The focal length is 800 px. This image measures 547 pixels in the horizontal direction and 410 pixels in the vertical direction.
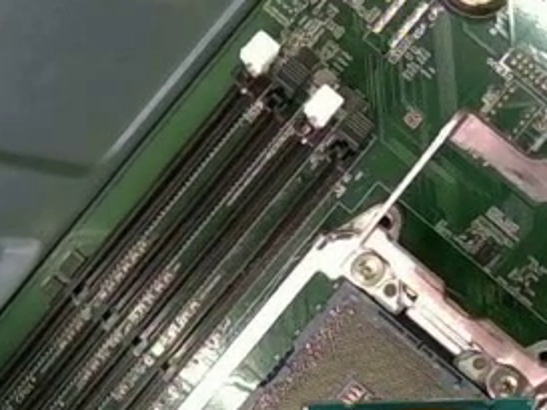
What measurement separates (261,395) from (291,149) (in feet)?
0.213

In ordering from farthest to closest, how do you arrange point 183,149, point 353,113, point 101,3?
point 183,149, point 353,113, point 101,3

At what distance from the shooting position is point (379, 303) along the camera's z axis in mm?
203

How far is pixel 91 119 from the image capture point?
0.188 m

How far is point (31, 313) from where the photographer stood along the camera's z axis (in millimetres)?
220

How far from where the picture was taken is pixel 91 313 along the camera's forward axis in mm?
217

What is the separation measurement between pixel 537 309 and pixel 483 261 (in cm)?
1.9

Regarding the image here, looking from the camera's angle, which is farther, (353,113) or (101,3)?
(353,113)

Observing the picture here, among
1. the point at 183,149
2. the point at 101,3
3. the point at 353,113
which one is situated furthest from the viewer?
the point at 183,149

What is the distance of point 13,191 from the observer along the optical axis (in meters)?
0.182

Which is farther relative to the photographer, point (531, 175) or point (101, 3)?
point (531, 175)

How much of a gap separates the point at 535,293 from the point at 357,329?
0.048 m

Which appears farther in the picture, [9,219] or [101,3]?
[9,219]

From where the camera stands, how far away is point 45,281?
0.220m

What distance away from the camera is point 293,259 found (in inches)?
8.25

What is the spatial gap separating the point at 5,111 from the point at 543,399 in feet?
0.462

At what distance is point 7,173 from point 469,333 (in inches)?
4.39

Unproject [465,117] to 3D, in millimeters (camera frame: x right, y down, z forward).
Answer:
(50, -23, 201)

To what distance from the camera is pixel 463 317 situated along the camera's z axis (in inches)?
7.56

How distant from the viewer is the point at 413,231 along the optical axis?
0.206 m

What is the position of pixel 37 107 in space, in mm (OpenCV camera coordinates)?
(-46, -19, 163)

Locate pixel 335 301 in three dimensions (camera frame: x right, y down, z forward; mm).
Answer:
(17, 25, 205)
